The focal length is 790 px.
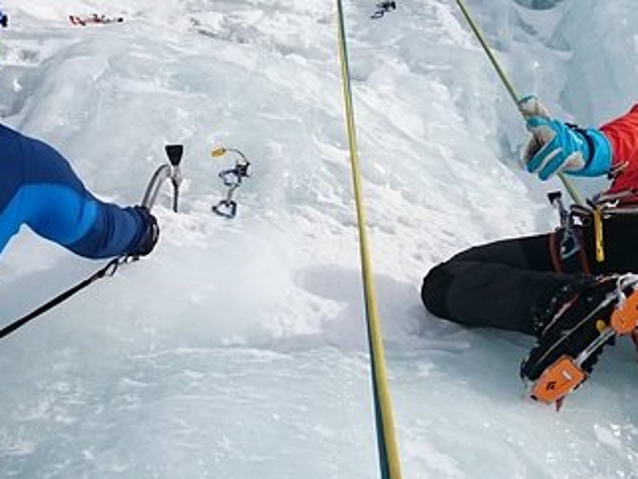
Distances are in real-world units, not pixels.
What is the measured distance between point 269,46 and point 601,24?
2.66 metres

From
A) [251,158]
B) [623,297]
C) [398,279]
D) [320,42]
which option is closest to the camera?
[623,297]

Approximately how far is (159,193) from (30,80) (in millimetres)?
1579

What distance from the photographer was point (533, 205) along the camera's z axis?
4.58 m

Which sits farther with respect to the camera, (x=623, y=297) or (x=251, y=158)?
(x=251, y=158)

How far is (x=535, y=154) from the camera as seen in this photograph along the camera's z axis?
2.21 metres

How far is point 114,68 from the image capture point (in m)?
4.64

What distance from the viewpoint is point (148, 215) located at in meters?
2.87

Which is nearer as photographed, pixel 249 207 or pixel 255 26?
pixel 249 207

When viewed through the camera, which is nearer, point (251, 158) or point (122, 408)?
point (122, 408)

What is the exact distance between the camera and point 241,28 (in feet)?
22.7

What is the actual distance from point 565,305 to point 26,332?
5.42ft

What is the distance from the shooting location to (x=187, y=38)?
17.9 ft

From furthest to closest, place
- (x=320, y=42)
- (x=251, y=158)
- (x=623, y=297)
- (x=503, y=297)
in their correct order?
(x=320, y=42) > (x=251, y=158) > (x=503, y=297) > (x=623, y=297)

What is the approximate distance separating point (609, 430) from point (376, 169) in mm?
2338

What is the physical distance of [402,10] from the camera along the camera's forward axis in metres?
7.59

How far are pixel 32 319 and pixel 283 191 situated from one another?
1.46 metres

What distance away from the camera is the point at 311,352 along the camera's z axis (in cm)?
261

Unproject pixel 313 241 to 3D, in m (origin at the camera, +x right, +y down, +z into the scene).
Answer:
(-0.02, 0.01, 3.50)

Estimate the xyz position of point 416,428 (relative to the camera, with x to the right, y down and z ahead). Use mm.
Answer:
(266, 508, 2161)

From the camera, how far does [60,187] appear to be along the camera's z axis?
7.14ft

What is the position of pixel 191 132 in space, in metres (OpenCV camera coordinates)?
(-0.64, -0.56, 4.16)

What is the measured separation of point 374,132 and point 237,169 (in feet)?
4.95
